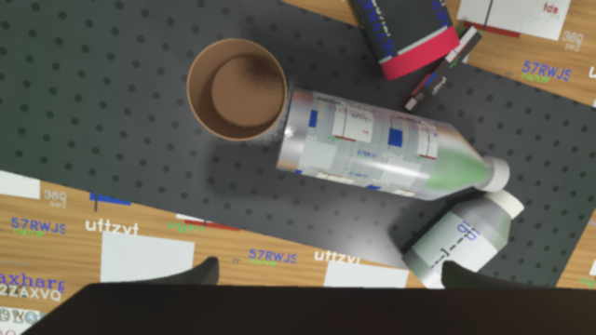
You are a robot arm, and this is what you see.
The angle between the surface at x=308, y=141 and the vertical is 85°.
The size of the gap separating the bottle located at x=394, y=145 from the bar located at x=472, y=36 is 1 centimetre.
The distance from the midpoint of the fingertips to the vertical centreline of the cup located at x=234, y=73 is 9 centimetres.
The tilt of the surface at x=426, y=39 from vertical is 82°.
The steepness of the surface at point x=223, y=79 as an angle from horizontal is 0°.
